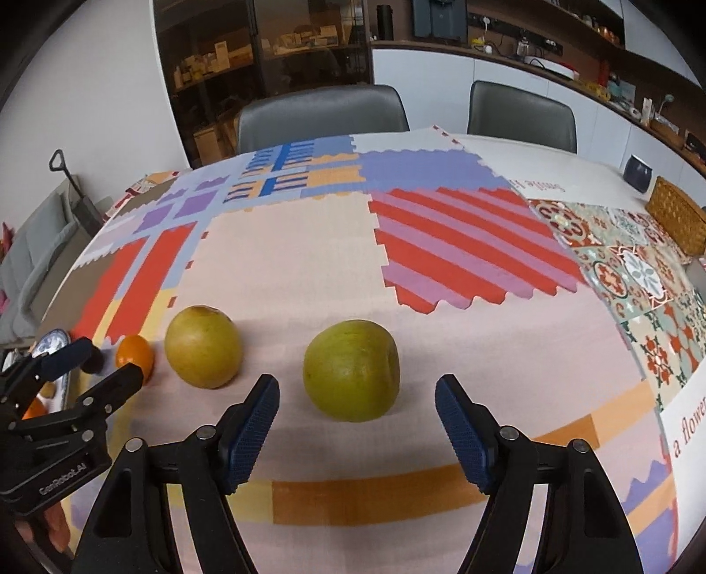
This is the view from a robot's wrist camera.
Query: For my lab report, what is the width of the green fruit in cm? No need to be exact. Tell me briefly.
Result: 4 cm wide.
